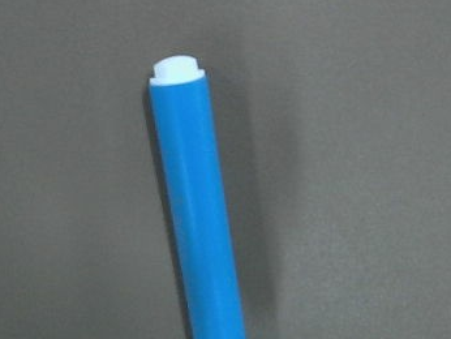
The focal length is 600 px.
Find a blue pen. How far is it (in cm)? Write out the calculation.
Location: (180, 98)
Edge pixels: (180, 260), (231, 252)
Size in pixels = √((231 − 180)² + (260 − 252)²) = 52 px
Real size ≈ 1.5 cm
Depth = focal length × real size / size in pixels = 600 × 1.5 / 52 = 17.3 cm
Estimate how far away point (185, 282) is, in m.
0.176
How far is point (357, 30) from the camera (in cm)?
17.2
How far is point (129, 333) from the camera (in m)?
0.187
